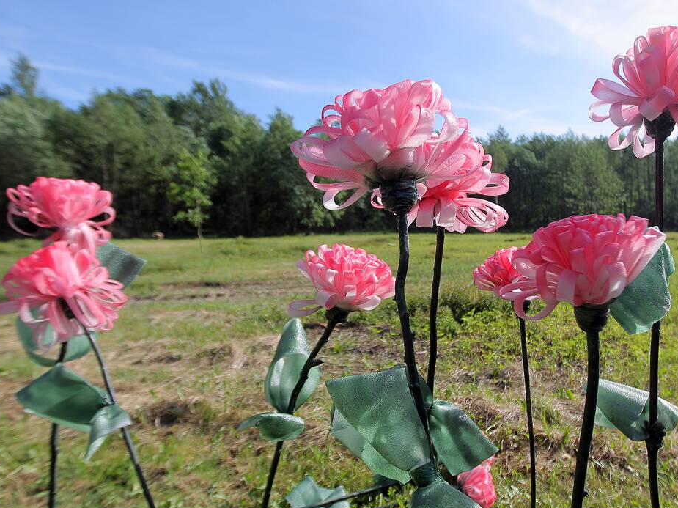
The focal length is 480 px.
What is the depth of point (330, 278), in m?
0.501
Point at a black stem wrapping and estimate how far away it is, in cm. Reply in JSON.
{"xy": [406, 327], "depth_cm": 39.0}
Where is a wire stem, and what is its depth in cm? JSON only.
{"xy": [434, 305], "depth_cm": 51.6}
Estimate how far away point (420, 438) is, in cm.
40.2
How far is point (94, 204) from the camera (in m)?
0.668
